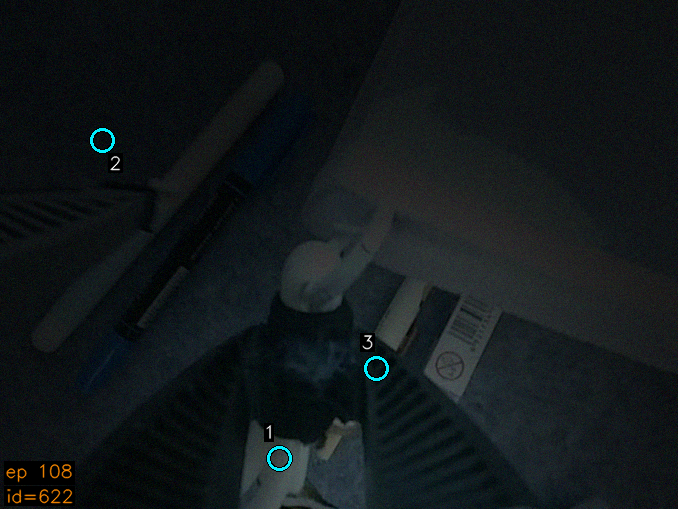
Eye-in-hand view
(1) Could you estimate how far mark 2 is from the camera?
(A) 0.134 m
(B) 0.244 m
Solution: (B)
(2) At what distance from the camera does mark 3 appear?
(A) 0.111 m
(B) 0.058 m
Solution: (A)
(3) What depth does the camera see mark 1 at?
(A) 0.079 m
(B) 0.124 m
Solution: (B)
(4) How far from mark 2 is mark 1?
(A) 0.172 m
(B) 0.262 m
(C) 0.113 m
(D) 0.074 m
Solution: (A)
